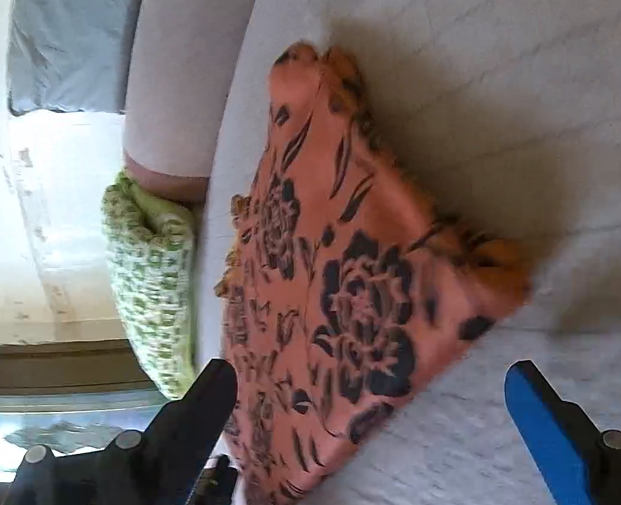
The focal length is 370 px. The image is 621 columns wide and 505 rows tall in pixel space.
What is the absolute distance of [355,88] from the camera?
192mm

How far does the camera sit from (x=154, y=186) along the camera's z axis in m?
0.770

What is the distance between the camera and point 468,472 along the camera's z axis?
12.5 cm

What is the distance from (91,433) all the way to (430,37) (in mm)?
1544

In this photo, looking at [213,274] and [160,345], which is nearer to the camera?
[213,274]

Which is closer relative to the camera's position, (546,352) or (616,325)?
(616,325)

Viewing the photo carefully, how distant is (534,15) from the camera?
0.087m

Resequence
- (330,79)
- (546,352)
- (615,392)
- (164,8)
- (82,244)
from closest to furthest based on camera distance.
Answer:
(615,392)
(546,352)
(330,79)
(164,8)
(82,244)

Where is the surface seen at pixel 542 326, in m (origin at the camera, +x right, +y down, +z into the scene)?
(0.074, 0.024, 0.100)

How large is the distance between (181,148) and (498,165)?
69.7 cm

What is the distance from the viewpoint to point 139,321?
31.84 inches

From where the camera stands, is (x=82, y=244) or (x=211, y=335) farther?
(x=82, y=244)

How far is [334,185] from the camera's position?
0.177 m

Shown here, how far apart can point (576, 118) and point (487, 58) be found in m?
0.047

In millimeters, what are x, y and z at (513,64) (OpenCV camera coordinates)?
(67, -66, 101)

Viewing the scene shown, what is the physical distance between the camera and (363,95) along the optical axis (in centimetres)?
19.3

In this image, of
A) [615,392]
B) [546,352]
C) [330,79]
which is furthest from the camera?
[330,79]

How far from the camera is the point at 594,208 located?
7.9 cm

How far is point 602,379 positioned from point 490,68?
11.3 centimetres

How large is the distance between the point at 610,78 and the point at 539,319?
0.080 m

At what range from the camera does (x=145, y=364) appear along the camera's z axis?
34.08 inches

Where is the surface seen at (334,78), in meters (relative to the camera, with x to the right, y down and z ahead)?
(0.012, -0.100, 0.196)

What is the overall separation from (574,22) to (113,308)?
1661 millimetres
